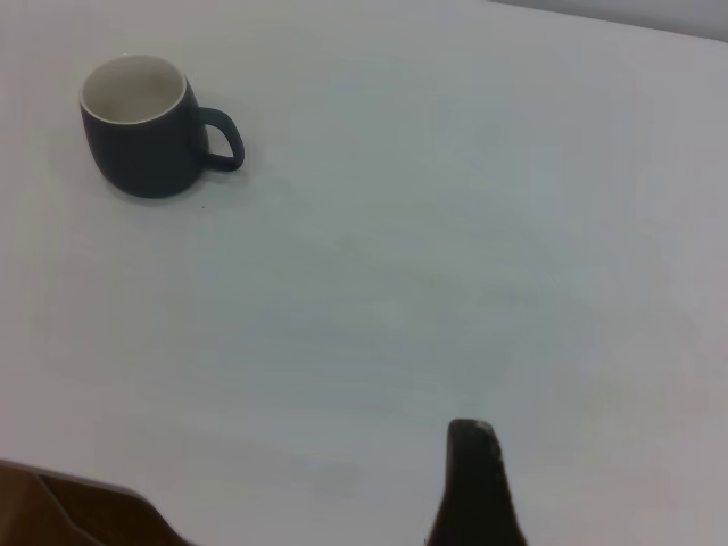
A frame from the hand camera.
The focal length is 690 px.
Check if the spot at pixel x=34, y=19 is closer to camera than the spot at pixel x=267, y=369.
nope
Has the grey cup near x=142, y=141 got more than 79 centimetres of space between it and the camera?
nope
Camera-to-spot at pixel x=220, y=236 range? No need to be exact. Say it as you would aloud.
fifty-seven centimetres
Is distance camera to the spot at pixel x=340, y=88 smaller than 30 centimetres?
nope
